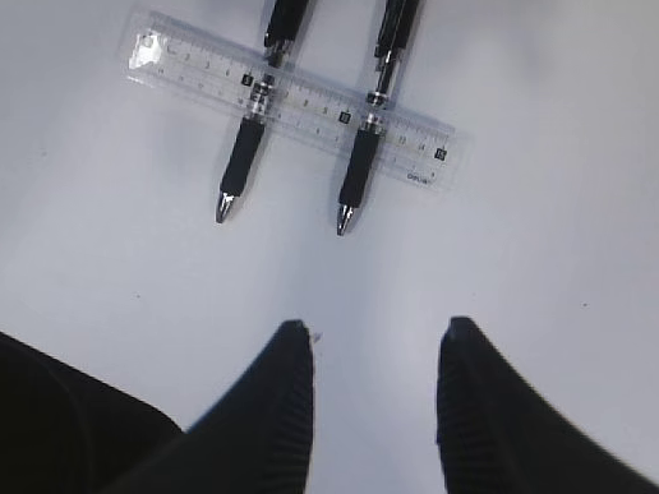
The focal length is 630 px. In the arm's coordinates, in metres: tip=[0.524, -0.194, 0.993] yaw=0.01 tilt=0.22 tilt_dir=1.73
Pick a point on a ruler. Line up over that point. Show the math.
Ruler: pixel (295, 97)
Going straight down, the gripper lands at: (377, 175)
Error right in the picture ≈ -0.040 m
Error up in the picture ≈ 0.038 m
Picture right, in the arm's axes = (cos(yaw), sin(yaw)) = (cos(0.01), sin(0.01)) = (1.000, 0.010)
Picture up, in the arm's axes = (-sin(yaw), cos(yaw)) = (-0.010, 1.000)
Move = error right × picture right + error up × picture up = -0.040 × (1.000, 0.010) + 0.038 × (-0.010, 1.000) = (-0.040, 0.038) m
New position = tip + move = (0.524, -0.194) + (-0.040, 0.038) = (0.484, -0.156) m
Length of the move = √((-0.040)² + 0.038²) = 0.055 m
Lined up before moving (within 0.02 m)? 0.055 ≥ 0.02, so no
